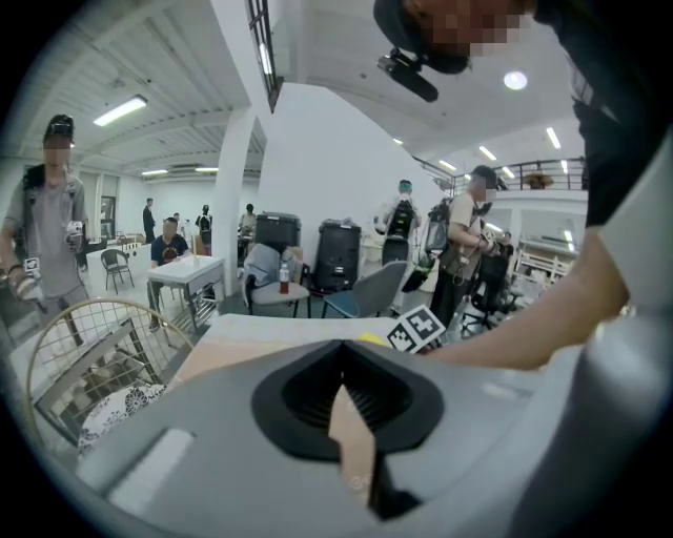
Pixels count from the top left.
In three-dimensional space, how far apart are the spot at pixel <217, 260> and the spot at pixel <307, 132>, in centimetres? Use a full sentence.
The spot at pixel <217, 260> and the spot at pixel <307, 132> are 238.9 cm apart.
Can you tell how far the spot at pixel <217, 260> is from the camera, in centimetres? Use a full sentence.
Relative to the camera, the spot at pixel <217, 260> sits at a depth of 144.5 cm.
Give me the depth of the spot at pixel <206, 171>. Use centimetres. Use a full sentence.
In this image, the depth of the spot at pixel <206, 171> is roughly 318.2 cm.
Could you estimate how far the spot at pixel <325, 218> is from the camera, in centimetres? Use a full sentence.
The distance between the lens and the spot at pixel <325, 218> is 258.1 cm.
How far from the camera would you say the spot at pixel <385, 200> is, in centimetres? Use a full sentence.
Measured from the camera, the spot at pixel <385, 200> is 274.8 cm away.
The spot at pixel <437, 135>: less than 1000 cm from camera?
Yes.
